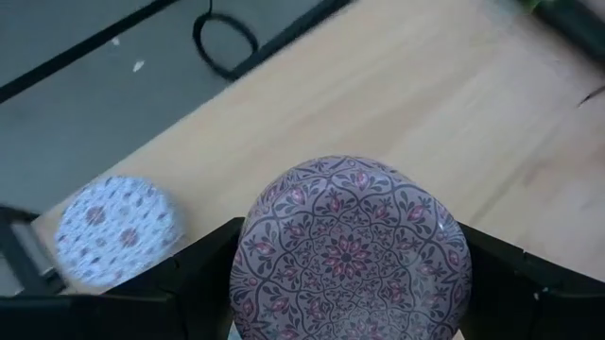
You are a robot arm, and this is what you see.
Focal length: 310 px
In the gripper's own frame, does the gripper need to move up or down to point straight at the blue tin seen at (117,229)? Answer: Down.
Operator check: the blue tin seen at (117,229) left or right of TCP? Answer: Left.
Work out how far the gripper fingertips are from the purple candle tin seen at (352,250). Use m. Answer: 0.039 m.
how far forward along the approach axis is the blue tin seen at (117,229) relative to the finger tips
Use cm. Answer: 4.6 cm.
